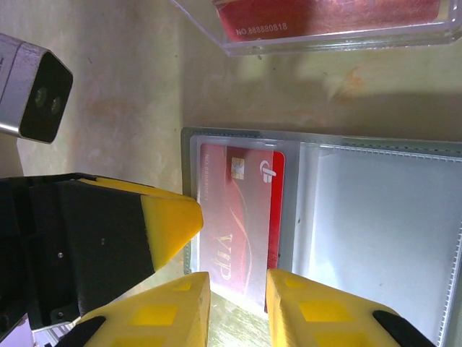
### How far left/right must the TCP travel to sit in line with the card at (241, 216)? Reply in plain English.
The left/right gap between the gripper fingers and the card at (241, 216) measures 0.3cm to the right.

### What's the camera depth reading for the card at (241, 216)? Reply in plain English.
From the viewpoint of this photo, the card at (241, 216) is 14.9cm away.

